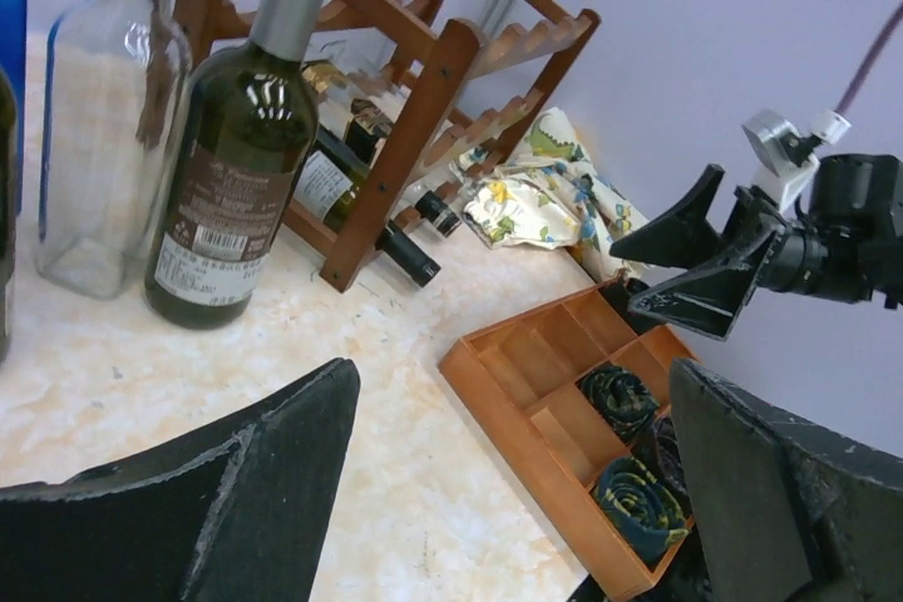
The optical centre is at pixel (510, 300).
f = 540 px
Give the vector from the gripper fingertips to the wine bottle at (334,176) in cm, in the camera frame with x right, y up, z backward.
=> [-16.7, 13.8, -36.4]
